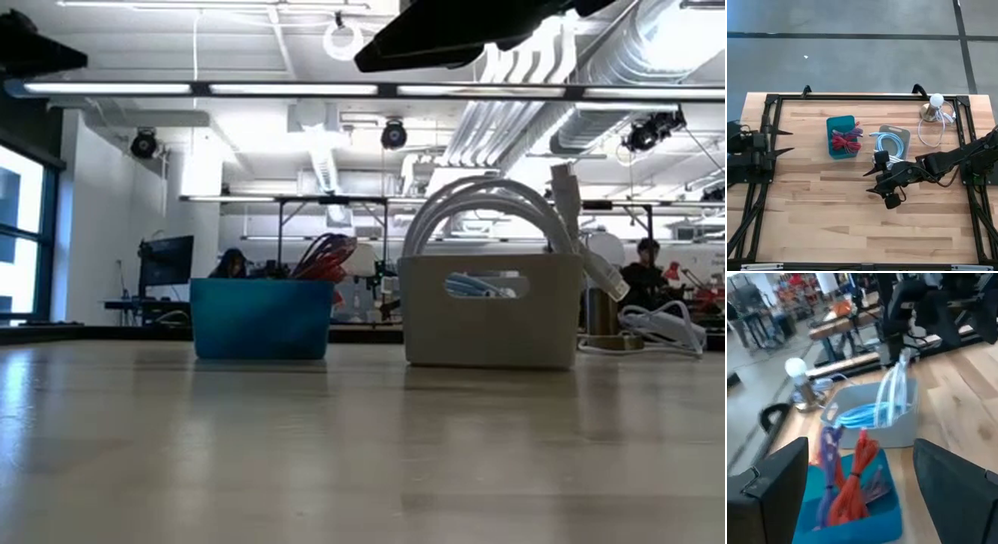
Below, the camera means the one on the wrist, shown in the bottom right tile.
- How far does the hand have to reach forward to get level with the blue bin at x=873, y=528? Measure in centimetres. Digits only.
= 13.9
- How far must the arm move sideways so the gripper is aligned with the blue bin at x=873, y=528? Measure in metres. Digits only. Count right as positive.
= 0.027
